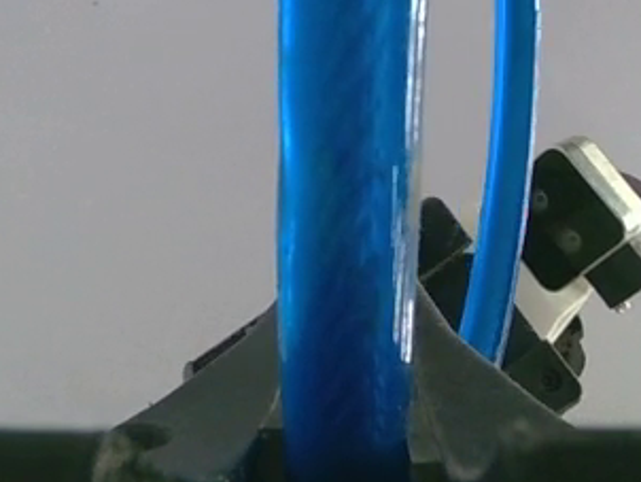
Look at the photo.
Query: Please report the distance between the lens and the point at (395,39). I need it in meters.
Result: 0.066
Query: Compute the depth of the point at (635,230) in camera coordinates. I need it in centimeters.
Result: 27.8
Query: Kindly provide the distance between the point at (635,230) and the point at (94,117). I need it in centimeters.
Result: 55.1
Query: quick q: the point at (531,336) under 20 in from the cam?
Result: yes
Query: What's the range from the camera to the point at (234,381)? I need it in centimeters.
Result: 9.3
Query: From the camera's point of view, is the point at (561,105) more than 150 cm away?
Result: no
